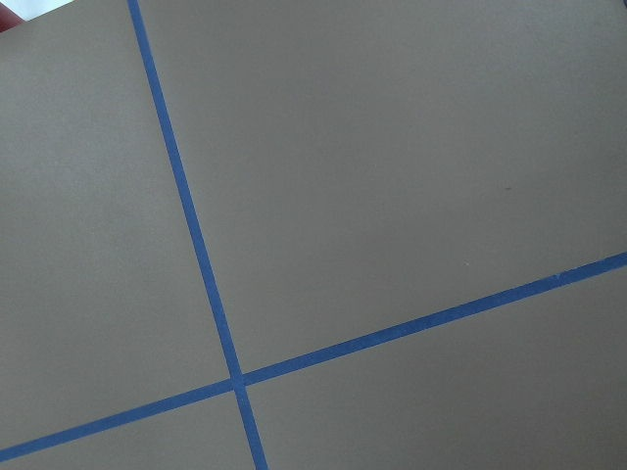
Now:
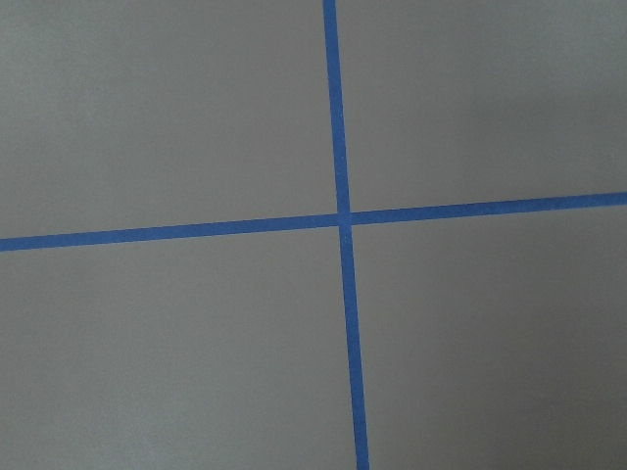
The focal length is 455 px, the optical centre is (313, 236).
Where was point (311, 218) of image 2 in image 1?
[208, 389]
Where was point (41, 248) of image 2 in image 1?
out of view
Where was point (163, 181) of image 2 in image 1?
[76, 382]
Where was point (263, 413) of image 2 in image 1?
out of view
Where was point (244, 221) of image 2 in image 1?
[150, 404]
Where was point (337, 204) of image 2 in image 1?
[228, 369]
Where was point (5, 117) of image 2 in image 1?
out of view
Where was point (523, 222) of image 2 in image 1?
[403, 349]
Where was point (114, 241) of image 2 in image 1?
[44, 446]
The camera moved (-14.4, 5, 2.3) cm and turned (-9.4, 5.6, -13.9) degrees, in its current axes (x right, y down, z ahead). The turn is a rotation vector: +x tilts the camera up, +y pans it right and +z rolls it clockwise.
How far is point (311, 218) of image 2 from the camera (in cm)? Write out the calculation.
Same point in image 1: (208, 389)
Lens distortion: small
Without the rotation = (208, 389) rotated by (9.4, -5.6, 13.9) degrees = (140, 279)
Parallax in x = 140 − 311 = -171 px
Pixels from centre = 140 − 313 = -173 px
Depth = (focal length × move right − pixels from centre × move ahead) ÷ parallax = (455 × (-14.4) − (-173) × 2.3) ÷ (-171) = (-6552 − (-397.9)) ÷ (-171) = -6154.1 ÷ (-171) = 36.0 cm
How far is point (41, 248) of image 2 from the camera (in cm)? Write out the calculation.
Same point in image 1: out of view, so can't triangulate
Estimated depth ≈ 37.2 cm
